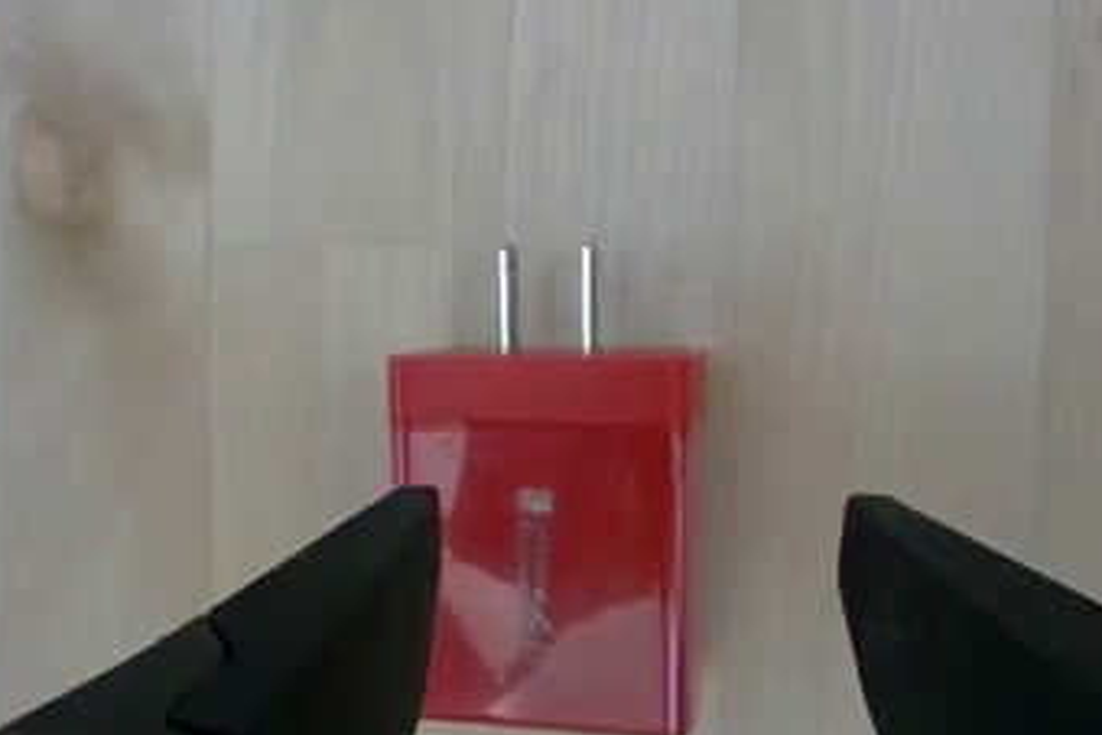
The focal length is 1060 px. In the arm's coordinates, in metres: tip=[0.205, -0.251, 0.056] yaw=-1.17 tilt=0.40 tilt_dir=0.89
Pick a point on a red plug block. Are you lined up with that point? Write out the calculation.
Red plug block: pixel (547, 538)
Going straight down, the gripper lands at: (666, 490)
Offset right in the picture ≈ -0.017 m
Offset up in the picture ≈ -0.008 m
Picture right, in the arm's axes = (cos(yaw), sin(yaw)) = (cos(-1.17), sin(-1.17)) = (0.390, -0.921)
Picture up, in the arm's axes = (-sin(yaw), cos(yaw)) = (0.921, 0.390)
Move = offset right * picture right + offset up * picture up = -0.017 * (0.390, -0.921) + (-0.008) * (0.921, 0.390) = (-0.014, 0.013) m
Goal = tip + move = (0.205, -0.251) + (-0.014, 0.013) = (0.191, -0.238) m
Length of the move = sqrt((-0.014)^2 + 0.013^2) = 0.019 m
Lined up (within 0.02 m)? 0.019 < 0.02, so yes
